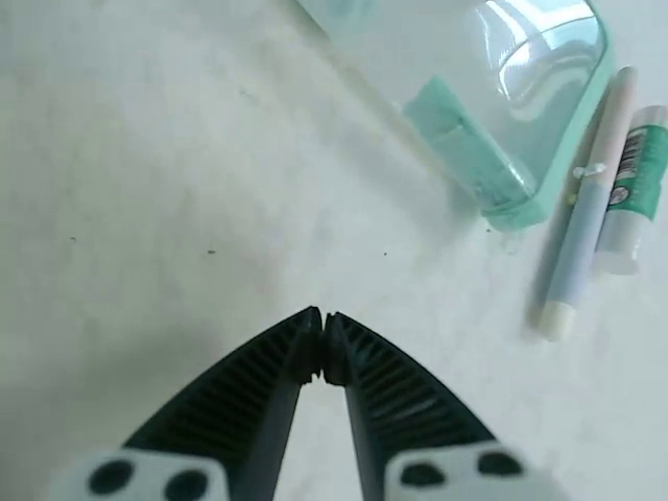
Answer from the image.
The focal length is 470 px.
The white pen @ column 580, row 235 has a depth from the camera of 197 millimetres.
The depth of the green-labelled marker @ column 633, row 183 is 210 millimetres.
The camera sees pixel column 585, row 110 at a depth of 209 millimetres.
